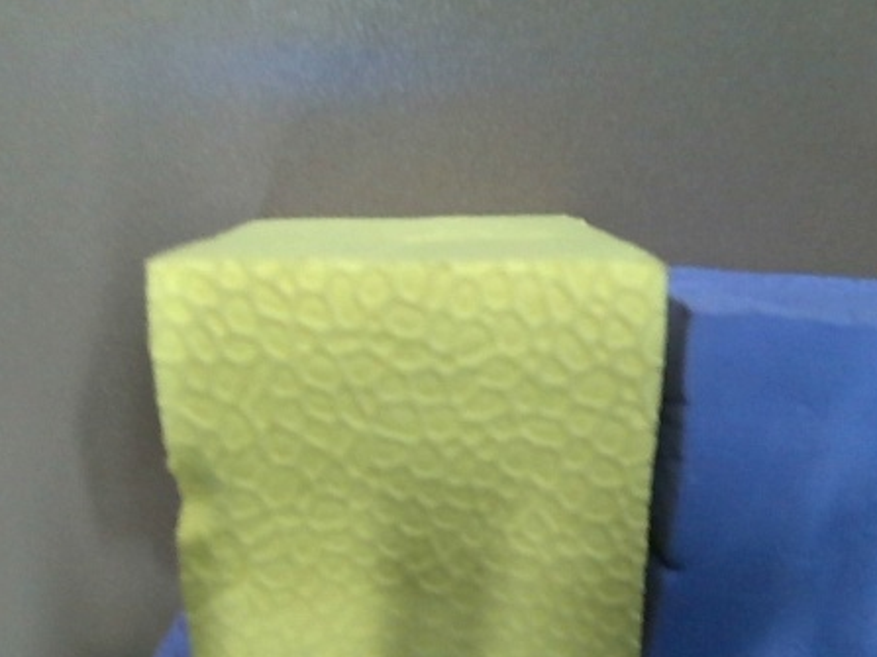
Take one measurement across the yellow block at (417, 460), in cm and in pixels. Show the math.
Real size ≈ 5.7 cm
Opposite edges: (167, 464), (654, 457)
Size in pixels = √((654 − 167)² + (464 − 457)²) = 487 px
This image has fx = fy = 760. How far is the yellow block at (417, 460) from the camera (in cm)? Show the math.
Distance = focal length × real size / size in pixels = 760 × 5.7 / 487 = 8.9 cm
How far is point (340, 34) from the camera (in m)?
0.132
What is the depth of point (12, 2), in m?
0.130
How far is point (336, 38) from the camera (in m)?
0.133
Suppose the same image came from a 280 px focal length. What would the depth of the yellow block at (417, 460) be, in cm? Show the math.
Distance = focal length × real size / size in pixels = 280 × 5.7 / 487 = 3.3 cm
